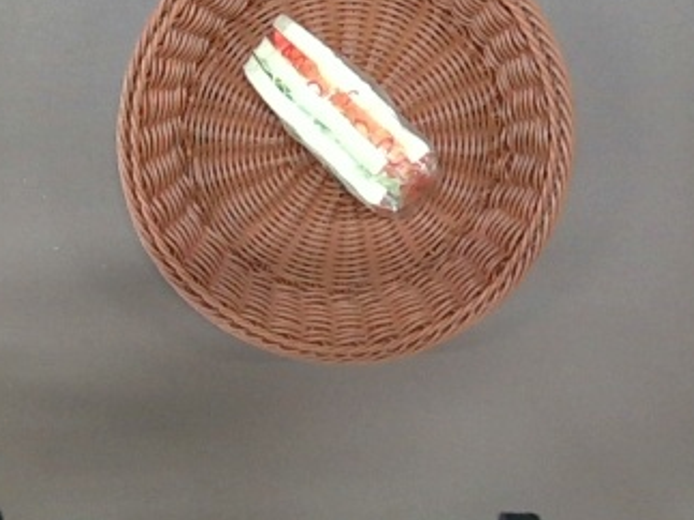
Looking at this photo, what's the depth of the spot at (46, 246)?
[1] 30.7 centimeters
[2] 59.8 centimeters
[2]
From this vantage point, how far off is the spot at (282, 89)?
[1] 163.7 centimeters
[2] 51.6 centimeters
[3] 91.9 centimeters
[2]
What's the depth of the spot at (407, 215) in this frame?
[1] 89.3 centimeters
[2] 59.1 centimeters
[2]
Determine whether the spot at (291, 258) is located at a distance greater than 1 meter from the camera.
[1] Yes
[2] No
[2]
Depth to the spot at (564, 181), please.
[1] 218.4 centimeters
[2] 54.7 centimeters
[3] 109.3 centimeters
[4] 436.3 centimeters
[2]
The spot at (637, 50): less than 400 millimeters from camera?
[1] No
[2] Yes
[1]
